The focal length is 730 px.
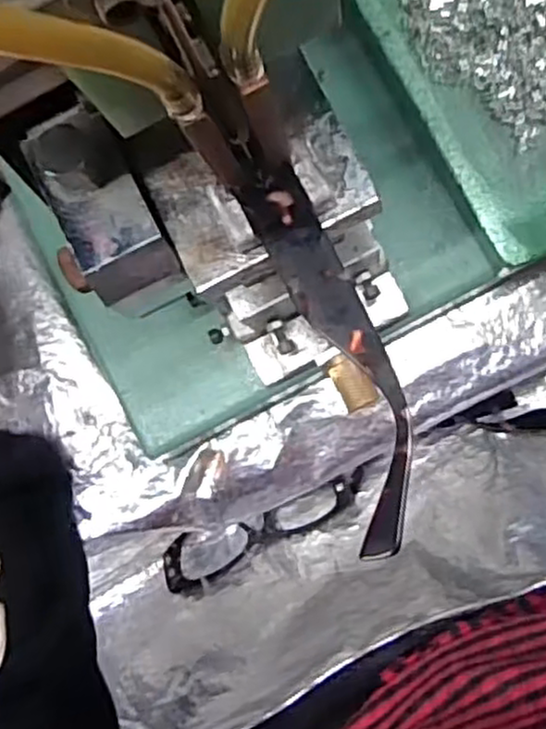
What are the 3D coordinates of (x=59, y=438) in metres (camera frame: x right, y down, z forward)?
(-0.124, 0.044, 0.448)

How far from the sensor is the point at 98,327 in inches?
16.52

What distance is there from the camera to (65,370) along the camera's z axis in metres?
0.454

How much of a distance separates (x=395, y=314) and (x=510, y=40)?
0.161m

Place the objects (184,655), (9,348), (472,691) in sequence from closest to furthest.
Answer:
(472,691)
(9,348)
(184,655)

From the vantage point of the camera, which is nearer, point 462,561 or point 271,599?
point 462,561

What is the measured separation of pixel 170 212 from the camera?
0.271m

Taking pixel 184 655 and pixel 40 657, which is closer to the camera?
pixel 40 657

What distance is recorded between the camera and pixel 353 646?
17.08 inches

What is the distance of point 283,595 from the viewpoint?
510 millimetres

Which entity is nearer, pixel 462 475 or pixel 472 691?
pixel 472 691

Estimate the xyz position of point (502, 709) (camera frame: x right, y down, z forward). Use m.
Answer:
(0.098, 0.146, 0.304)

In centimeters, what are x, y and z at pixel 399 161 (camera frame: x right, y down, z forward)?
(7.2, -11.5, 40.8)

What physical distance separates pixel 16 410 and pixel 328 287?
273 mm

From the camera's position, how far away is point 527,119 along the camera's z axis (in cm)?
37.7

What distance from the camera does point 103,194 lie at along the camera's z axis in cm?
26.6

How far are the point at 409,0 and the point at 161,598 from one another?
17.00 inches

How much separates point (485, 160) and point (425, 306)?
0.269 feet

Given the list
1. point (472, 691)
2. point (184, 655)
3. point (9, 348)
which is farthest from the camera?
point (184, 655)

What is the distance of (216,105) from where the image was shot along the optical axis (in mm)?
191

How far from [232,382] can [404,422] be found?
19.1 centimetres

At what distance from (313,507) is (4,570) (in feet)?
0.821

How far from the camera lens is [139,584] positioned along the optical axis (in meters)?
0.575
